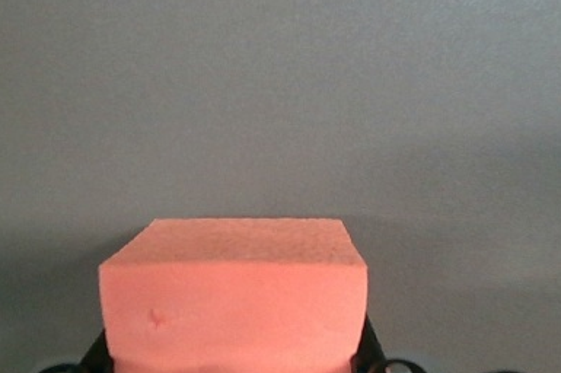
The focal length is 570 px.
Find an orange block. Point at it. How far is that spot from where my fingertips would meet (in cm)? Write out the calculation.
Where the fingertips would meet: at (243, 318), depth: about 16.4 cm
Orange block: at (233, 315), depth: about 11.8 cm
Ahead = object depth - fingertip depth = 11.8 - 16.4 = -4.6 cm
Right of the fingertips: about 0.1 cm
Down from the fingertips: about -1.7 cm
Distance = sqrt(ahead^2 + right^2 + down^2) = sqrt((-4.6)^2 + 0.1^2 + (-1.7)^2) = 4.9 cm
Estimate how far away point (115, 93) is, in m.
0.202
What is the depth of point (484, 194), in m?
0.198
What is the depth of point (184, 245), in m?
0.133
